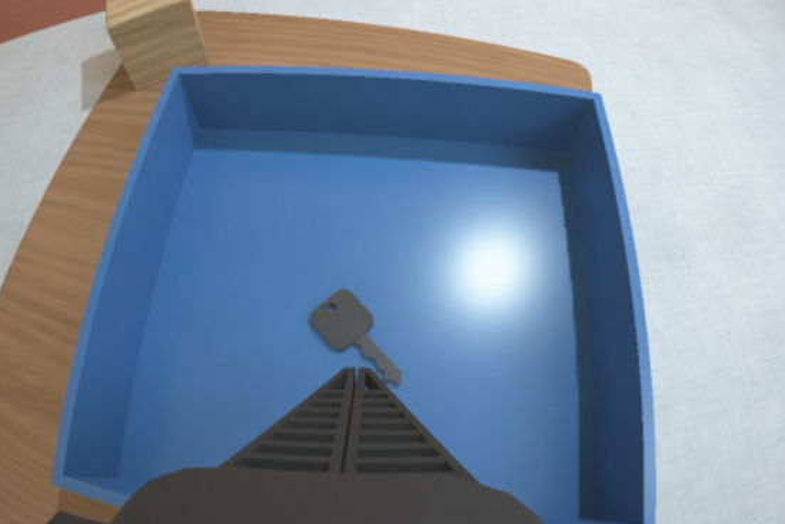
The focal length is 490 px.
What is the remaining forward travel for the fingers to reach the tray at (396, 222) (inches)? Leave out the unit. 3.0
How big is the gap between the gripper tips and the block (inches)? Leave out the unit. 8.9
Could you tell me how far to the left or right the tray is from the fingers (inches)? Leave out the unit. Use signs: + is left. -0.6
What distance is the key from the camera at (inches)? Leave out the unit. 8.1
The spot at (356, 23) and the spot at (408, 159), which one is more close to the robot fingers? spot at (408, 159)
